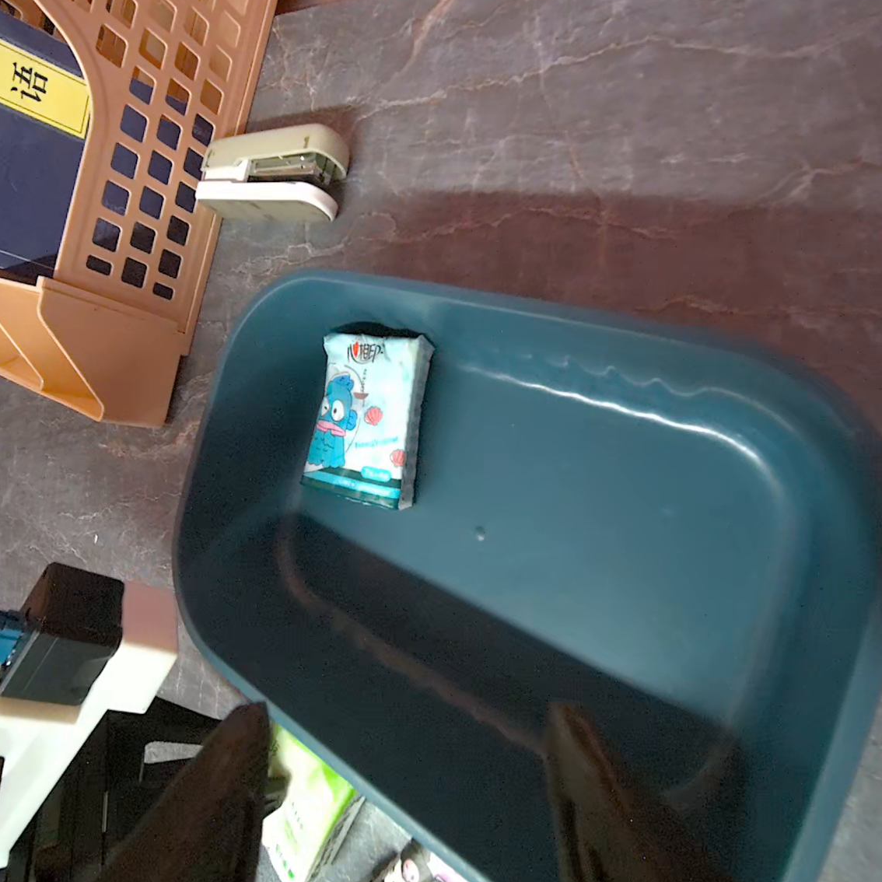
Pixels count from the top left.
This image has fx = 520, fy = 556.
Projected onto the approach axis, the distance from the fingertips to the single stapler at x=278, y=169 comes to 0.275 m.
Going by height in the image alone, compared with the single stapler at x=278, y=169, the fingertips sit lower.
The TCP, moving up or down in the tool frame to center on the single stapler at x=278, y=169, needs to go 0.082 m up.
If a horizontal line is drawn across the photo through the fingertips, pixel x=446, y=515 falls above it.
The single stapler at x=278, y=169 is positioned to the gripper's left.
